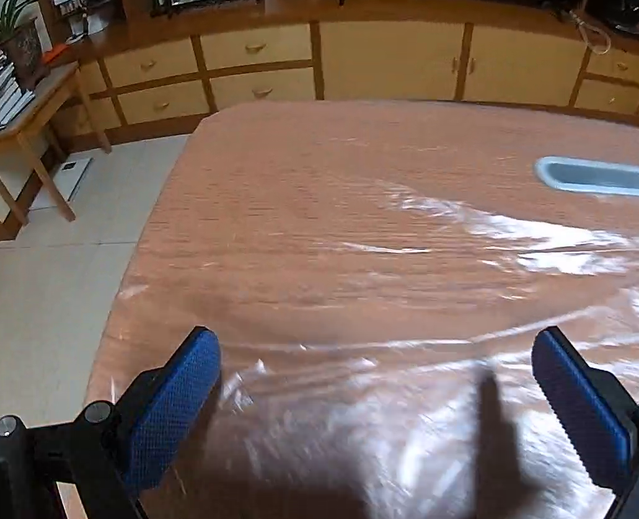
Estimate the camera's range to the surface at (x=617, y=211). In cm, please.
~16.5 cm
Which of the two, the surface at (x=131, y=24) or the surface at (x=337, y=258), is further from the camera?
the surface at (x=131, y=24)
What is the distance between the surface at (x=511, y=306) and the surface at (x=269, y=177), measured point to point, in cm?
~13.5 cm
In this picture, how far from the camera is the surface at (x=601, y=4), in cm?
~109.5 cm
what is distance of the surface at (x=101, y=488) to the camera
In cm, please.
~5.2 cm
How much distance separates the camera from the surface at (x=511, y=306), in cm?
~14.3 cm
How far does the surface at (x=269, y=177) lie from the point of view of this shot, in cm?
~19.9 cm
